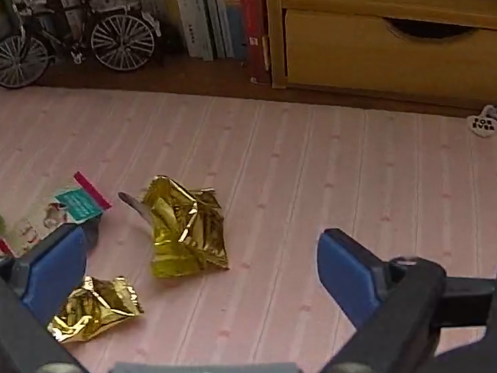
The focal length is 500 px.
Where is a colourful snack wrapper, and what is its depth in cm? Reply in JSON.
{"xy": [187, 219], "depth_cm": 31.5}
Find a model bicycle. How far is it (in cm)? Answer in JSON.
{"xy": [120, 35], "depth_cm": 46.8}
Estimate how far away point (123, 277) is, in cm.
30.1
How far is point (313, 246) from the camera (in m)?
0.314
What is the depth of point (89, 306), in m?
0.283
